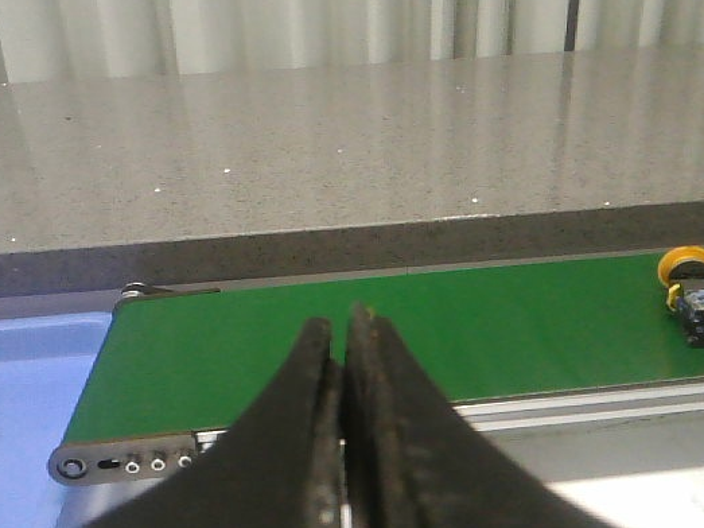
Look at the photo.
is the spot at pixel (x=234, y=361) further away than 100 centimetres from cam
nope

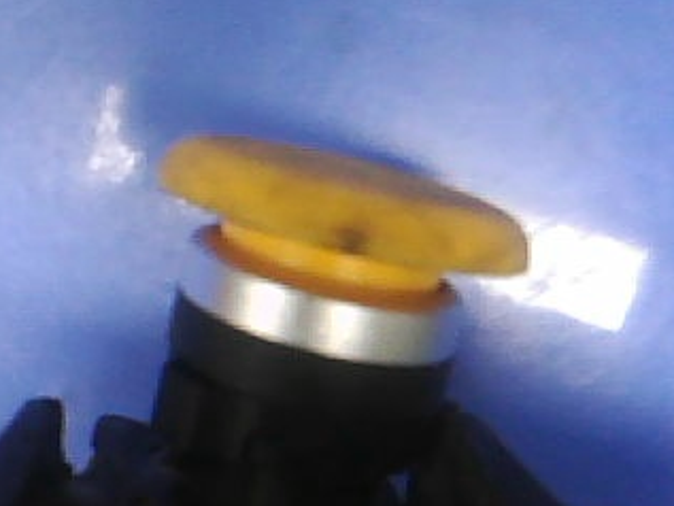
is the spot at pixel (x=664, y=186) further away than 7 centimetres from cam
yep

